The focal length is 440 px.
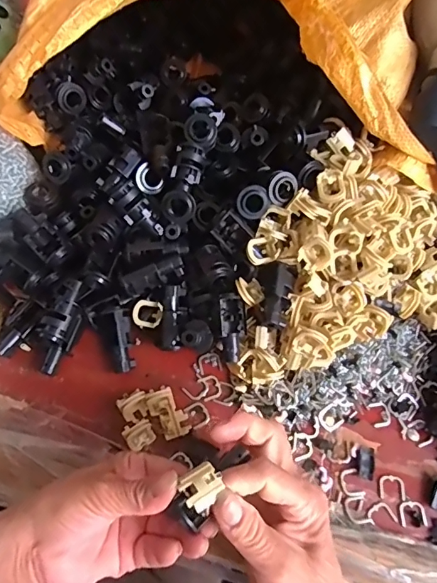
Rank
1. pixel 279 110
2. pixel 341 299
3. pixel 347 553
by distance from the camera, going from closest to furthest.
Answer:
pixel 347 553
pixel 341 299
pixel 279 110

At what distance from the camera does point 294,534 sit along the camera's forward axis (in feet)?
0.810

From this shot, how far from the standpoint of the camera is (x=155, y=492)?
23.8 centimetres

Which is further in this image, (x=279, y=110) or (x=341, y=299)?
(x=279, y=110)

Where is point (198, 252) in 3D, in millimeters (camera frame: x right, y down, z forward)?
(-16, -32, 369)

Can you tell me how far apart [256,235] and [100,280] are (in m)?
0.134

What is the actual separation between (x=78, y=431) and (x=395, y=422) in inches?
10.04

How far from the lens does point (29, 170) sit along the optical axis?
1.291 feet

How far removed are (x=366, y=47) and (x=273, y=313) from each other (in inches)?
9.14

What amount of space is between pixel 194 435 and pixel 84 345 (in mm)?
121

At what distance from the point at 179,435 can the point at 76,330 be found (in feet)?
0.387

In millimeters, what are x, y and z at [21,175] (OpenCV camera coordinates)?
(-171, -100, 385)

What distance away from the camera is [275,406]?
14.02 inches

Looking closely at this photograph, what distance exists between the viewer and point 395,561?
1.004 feet

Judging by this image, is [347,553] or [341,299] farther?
[341,299]

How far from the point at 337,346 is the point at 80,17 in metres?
0.307

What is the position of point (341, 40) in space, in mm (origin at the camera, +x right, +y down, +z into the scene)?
(91, -185, 329)

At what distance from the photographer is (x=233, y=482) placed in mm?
240

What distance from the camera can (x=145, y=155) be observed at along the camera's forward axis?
37.9 cm

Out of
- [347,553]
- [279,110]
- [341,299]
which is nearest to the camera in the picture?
[347,553]

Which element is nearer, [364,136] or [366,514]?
[366,514]

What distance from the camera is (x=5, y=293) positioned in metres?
0.394

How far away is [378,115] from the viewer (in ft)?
1.160
